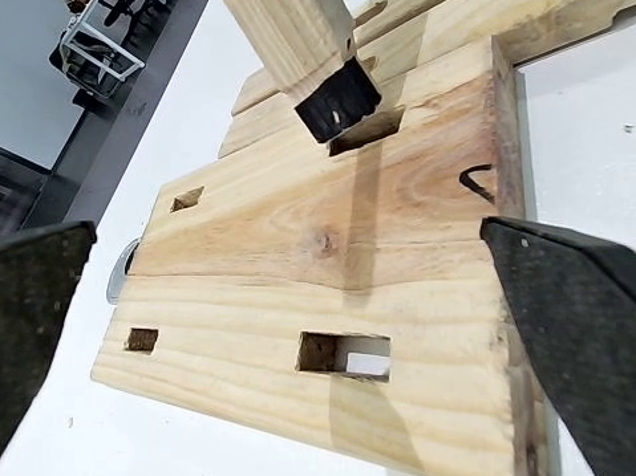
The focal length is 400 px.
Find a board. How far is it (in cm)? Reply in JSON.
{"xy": [287, 251], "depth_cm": 17.7}
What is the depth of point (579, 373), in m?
0.065
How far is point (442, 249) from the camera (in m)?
0.124
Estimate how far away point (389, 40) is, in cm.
20.0
